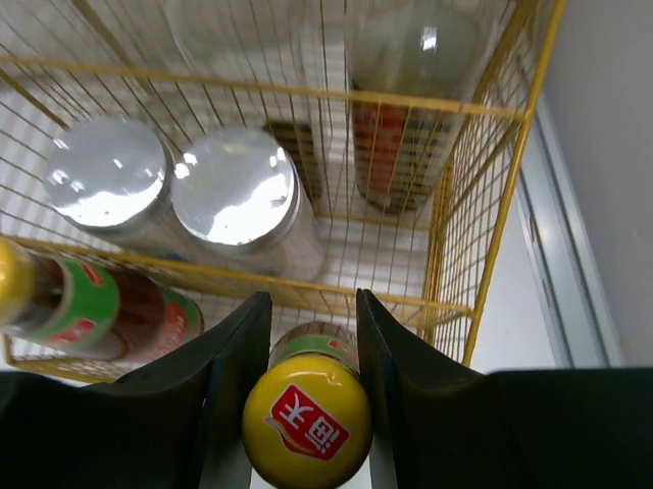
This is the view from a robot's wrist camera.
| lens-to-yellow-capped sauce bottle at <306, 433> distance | 8.7 cm |
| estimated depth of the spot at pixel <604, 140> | 35.3 cm |
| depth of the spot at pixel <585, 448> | 3.0 cm |
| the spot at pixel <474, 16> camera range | 17.5 cm |
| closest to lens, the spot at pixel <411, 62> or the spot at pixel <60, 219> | The spot at pixel <411, 62> |
